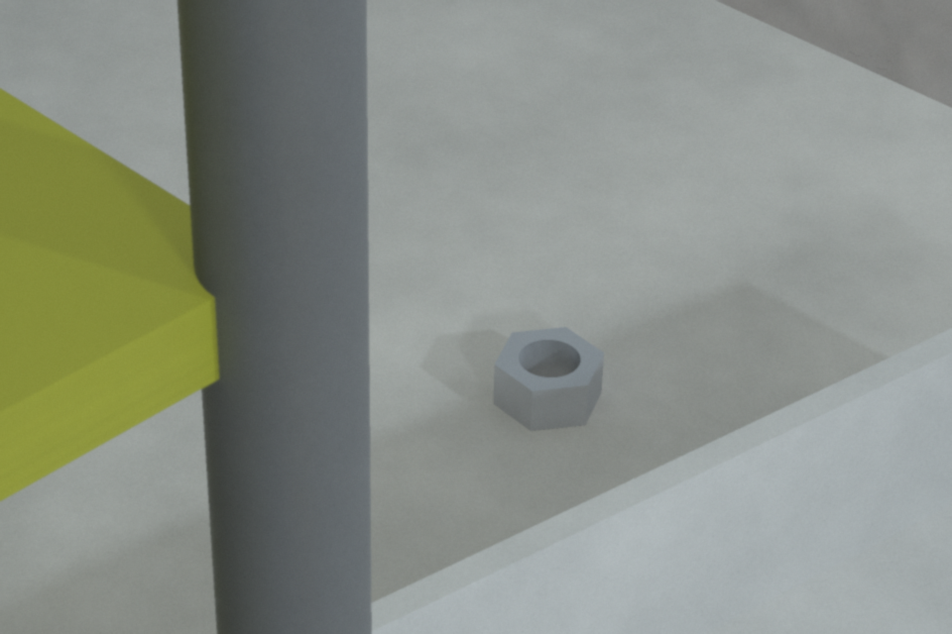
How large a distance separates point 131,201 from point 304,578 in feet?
0.18

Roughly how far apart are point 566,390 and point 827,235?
0.12 meters

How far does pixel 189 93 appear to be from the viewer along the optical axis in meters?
0.27

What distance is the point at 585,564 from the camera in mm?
501

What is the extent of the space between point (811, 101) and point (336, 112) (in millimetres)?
495

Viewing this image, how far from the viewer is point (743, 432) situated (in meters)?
0.52

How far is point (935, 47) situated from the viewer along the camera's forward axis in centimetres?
102.7

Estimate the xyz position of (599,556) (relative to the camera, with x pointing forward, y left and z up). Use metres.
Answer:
(0.503, -0.027, -0.052)

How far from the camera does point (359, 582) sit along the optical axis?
0.32m

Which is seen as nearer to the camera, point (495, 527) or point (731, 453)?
point (731, 453)

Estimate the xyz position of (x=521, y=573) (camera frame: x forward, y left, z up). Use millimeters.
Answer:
(489, -9, -54)

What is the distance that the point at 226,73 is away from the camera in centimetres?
26.4

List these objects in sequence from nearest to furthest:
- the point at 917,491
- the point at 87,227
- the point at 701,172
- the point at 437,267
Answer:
the point at 87,227 → the point at 917,491 → the point at 437,267 → the point at 701,172

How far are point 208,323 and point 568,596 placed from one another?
0.23m

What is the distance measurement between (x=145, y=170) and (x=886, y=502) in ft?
0.85

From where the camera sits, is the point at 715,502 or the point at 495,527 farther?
the point at 495,527

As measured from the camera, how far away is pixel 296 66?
0.26 m

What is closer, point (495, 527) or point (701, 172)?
point (495, 527)

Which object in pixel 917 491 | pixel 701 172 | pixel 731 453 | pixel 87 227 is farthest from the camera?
pixel 701 172

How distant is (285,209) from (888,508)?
32.2 centimetres

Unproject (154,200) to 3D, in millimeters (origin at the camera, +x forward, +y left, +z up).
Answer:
(302, 42, 15)

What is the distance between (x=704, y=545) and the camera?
0.53m

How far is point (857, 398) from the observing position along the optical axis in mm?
533
